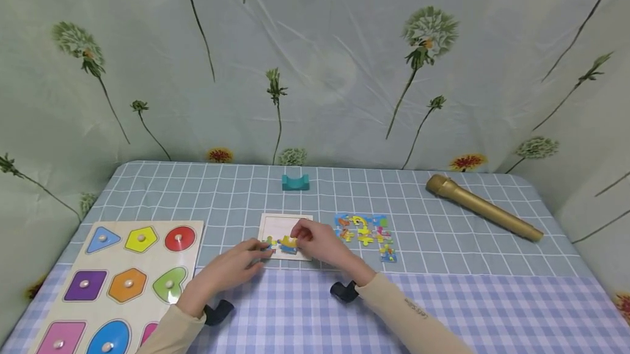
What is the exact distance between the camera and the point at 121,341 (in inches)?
16.38

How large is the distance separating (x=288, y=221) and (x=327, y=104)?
0.288 m

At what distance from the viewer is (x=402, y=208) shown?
648 millimetres

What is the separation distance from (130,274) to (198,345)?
7.36 inches

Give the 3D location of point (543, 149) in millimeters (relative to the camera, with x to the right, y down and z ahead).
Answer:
(546, -73, 736)

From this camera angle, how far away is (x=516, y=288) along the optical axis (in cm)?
54.3

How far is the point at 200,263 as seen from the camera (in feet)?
1.709

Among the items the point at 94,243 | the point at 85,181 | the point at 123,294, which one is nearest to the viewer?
the point at 123,294

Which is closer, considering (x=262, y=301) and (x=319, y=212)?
(x=262, y=301)

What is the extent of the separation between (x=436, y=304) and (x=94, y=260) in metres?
0.626

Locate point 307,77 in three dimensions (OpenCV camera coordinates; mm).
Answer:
(-15, -211, 552)

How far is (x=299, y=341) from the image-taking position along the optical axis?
17.76 inches

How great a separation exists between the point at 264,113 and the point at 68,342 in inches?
21.74

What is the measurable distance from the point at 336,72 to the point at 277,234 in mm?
373

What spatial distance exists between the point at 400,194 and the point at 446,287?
23.1 cm

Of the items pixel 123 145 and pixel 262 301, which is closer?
pixel 262 301

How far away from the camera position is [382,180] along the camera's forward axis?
27.81 inches

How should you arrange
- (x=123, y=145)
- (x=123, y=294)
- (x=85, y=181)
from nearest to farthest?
(x=123, y=294), (x=85, y=181), (x=123, y=145)

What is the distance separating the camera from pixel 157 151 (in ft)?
2.333

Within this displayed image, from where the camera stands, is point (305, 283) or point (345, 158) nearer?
point (305, 283)

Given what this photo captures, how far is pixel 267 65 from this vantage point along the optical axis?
0.523m

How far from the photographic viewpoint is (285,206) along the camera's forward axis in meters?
0.628

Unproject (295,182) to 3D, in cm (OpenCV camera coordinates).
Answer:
(-4.6, 1.4, 65.1)
